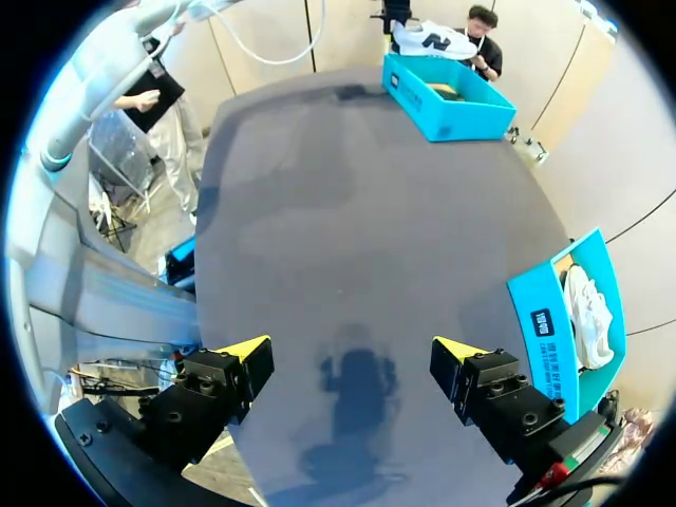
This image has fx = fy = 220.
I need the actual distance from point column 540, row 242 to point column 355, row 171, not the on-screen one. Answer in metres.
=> 0.508 m
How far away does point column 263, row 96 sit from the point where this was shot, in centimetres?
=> 63.7 cm
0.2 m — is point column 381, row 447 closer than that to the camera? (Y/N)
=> N
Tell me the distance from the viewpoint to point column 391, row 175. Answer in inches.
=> 18.9 in
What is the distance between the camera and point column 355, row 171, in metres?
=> 0.485 m
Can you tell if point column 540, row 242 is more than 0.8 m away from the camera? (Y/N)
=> N
